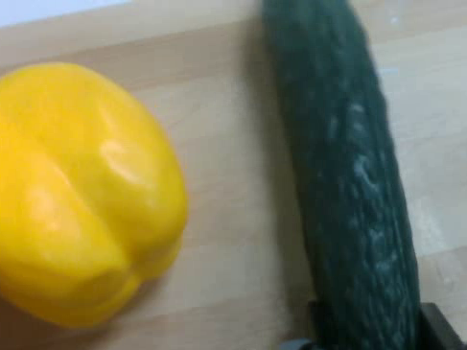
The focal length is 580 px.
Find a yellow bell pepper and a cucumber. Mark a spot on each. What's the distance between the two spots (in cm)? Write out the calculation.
Yellow bell pepper: pixel (80, 208), depth ≈ 16.4 cm
Cucumber: pixel (359, 245), depth ≈ 16.5 cm
Gap in the image plane ≈ 7.9 cm
Depth gap = 16.5 - 16.4 = 0.1 cm
Distance = √(gap in the image plane² + depth gap²) = √(7.9² + 0.1²) = 7.9 cm
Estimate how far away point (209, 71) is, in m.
0.25
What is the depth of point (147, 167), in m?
0.17
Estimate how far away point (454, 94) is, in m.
0.24
